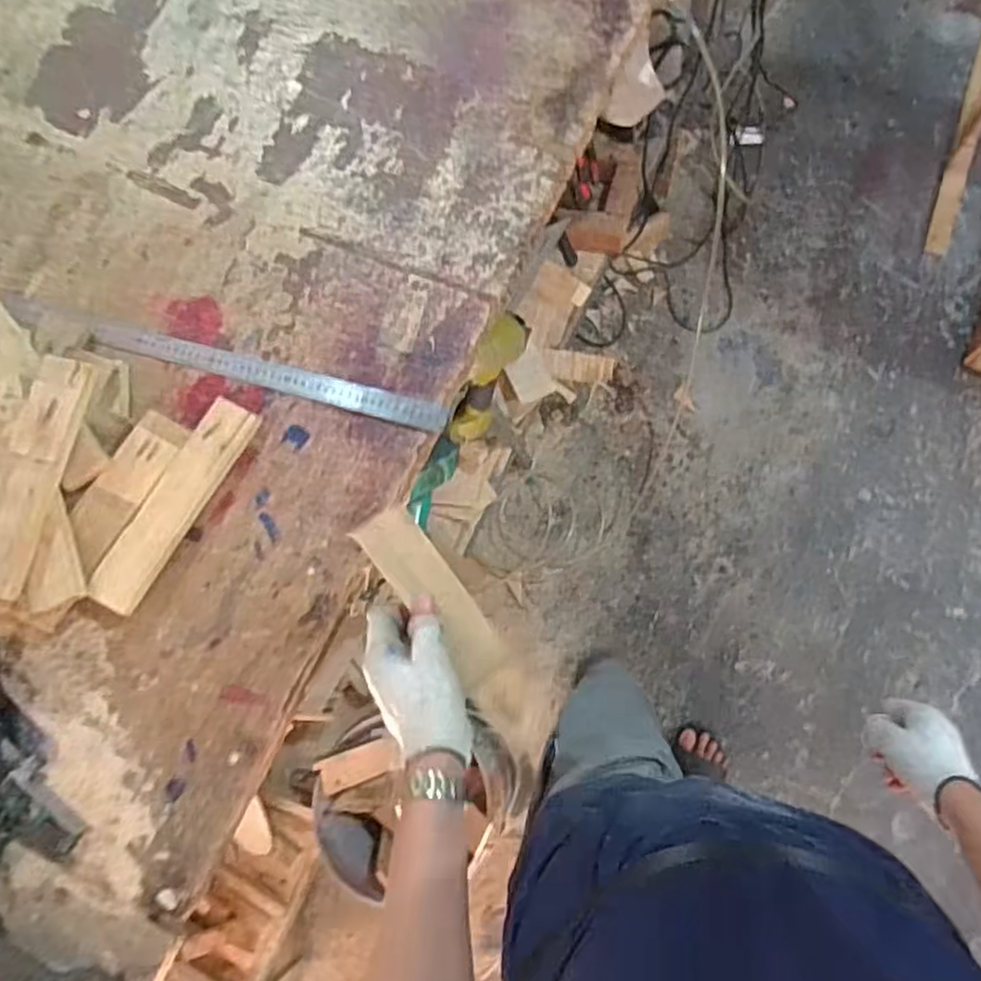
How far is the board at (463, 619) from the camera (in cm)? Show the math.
Edges: (367, 520), (546, 741)
Real size ≈ 25.4 cm
Apparent size = √((546 - 367)² + (741 - 520)²) = 284 px
Focal length ≈ 690 px
Depth = focal length × real size / apparent size = 690 × 25.4 / 284 = 61.7 cm
